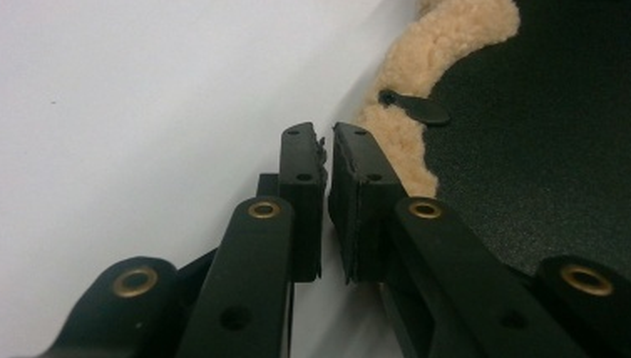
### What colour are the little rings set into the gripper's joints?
The rings are a brassy gold colour.

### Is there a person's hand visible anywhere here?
No, there isn't a hand in view.

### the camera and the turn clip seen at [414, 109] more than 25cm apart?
no

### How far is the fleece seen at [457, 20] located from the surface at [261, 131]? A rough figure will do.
9cm

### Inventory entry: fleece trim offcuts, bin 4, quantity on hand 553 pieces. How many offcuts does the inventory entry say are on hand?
553 pieces

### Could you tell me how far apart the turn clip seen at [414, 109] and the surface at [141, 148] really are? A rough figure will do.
10cm

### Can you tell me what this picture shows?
A black two-fingered gripper reaches over a white surface, beside a dark flat panel with a fluffy beige edge and a small dark tab.

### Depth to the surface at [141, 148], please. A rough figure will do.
13cm

